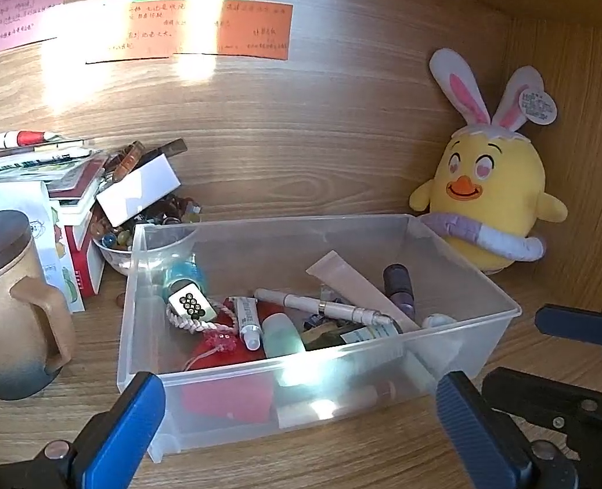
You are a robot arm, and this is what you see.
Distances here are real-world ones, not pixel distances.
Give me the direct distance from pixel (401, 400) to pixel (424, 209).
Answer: Approx. 295 mm.
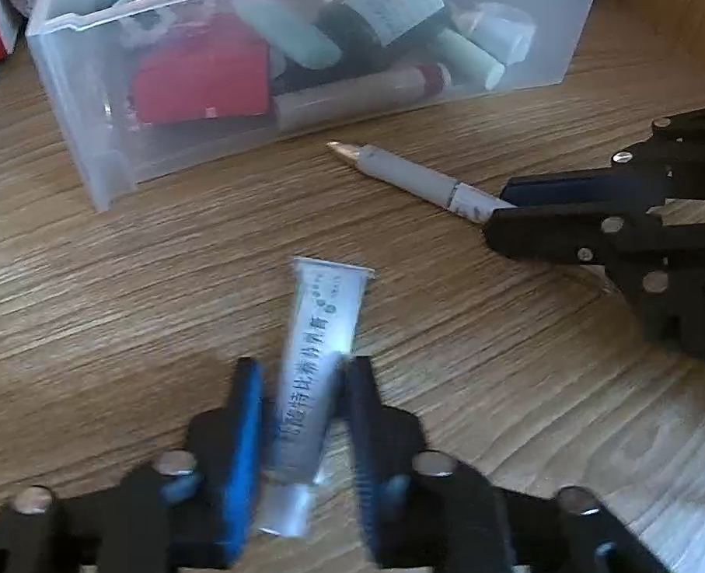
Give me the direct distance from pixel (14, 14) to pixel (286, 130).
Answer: Approx. 247 mm.
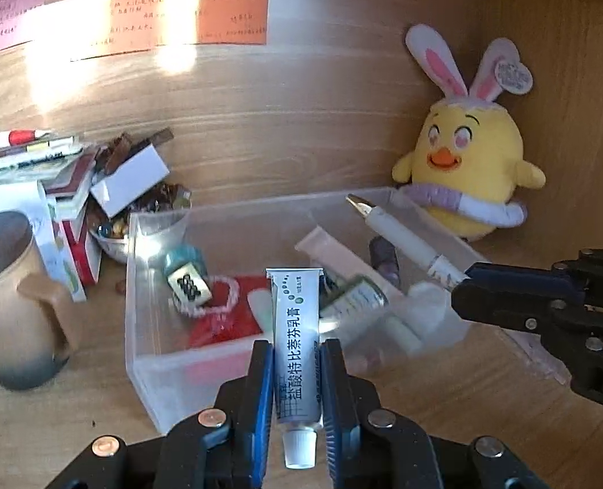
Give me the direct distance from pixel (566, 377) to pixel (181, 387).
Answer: Approx. 178 mm.
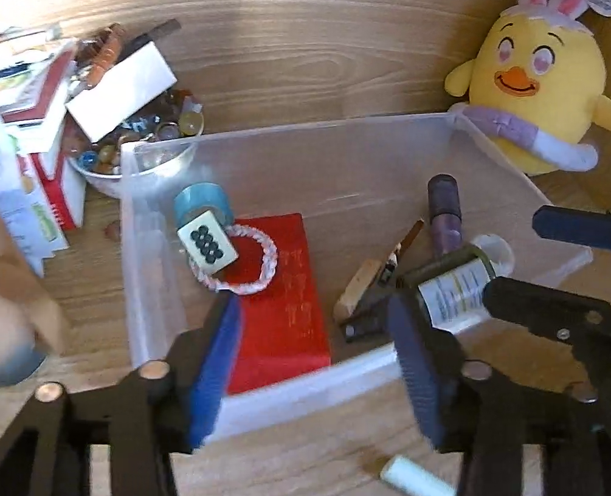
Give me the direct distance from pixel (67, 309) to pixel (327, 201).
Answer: Approx. 209 mm.
